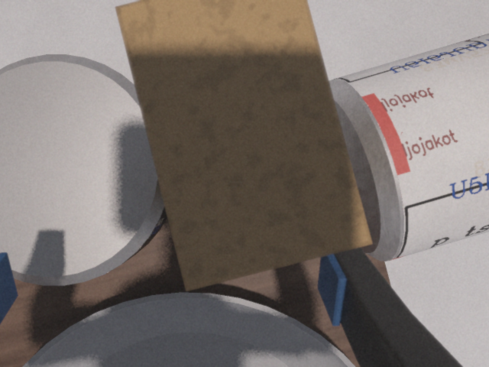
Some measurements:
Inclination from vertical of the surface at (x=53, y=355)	42 deg
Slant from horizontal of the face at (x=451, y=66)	45 deg
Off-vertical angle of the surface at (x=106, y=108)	90 deg
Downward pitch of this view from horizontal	86 deg
